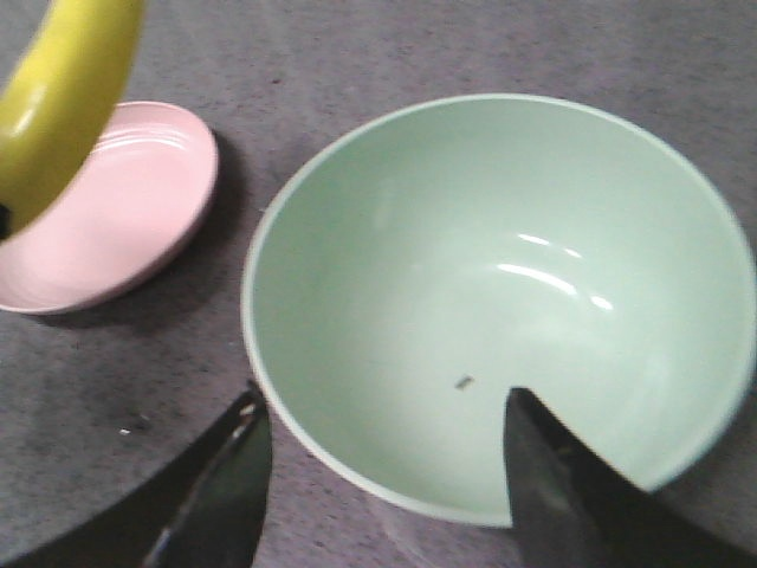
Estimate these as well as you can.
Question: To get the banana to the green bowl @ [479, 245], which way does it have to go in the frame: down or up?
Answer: down

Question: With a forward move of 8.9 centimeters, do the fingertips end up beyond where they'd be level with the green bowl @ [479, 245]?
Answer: no

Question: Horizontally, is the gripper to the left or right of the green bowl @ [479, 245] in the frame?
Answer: left

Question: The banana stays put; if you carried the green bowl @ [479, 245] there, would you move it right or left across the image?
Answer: left

